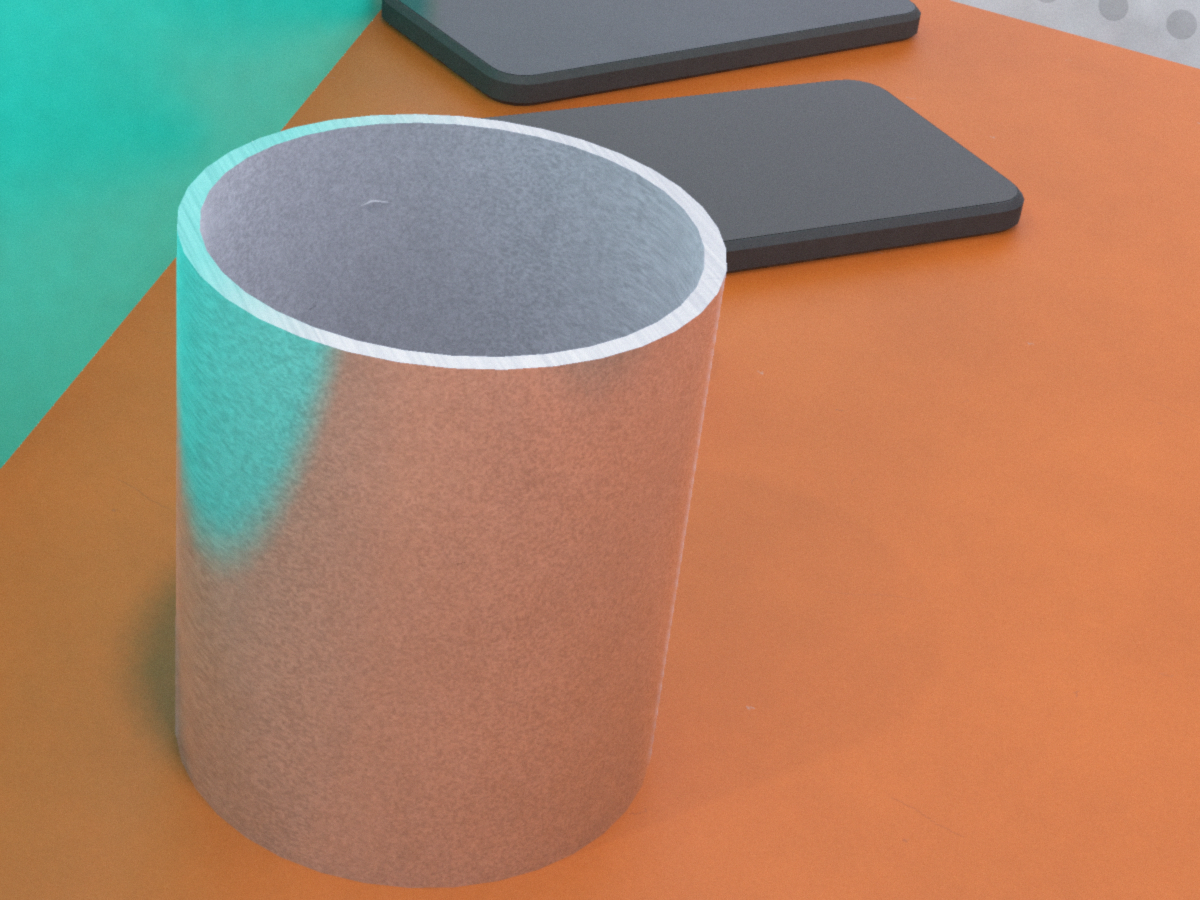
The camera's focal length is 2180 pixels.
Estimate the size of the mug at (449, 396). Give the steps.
True span ≈ 11.4 cm
Endpoints: (446, 886), (452, 116)
Span in the image = √((452 - 446)² + (886 - 116)²) = 770 px
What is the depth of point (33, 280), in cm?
38.9
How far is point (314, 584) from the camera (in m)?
0.288
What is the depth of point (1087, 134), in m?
0.575
